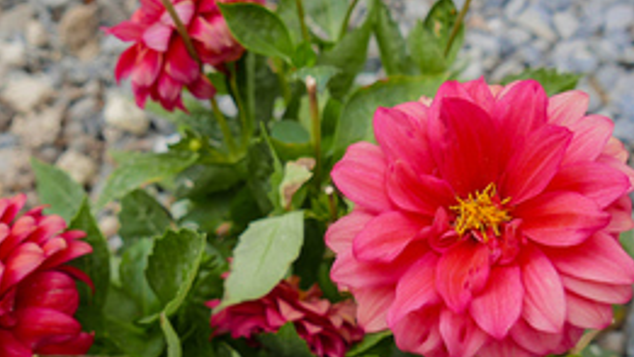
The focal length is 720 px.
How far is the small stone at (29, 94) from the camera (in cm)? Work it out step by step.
Edge pixels: (0, 92), (52, 92)
Actual size: about 4.4 cm
Apparent size = 52 - 0 = 52 px
Distance = focal length * actual size / apparent size = 720 * 4.4 / 52 = 60.9 cm
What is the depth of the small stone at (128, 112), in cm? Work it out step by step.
Edge pixels: (103, 118), (149, 118)
Actual size: about 3.6 cm
Apparent size = 149 - 103 = 46 px
Distance = focal length * actual size / apparent size = 720 * 3.6 / 46 = 56.3 cm
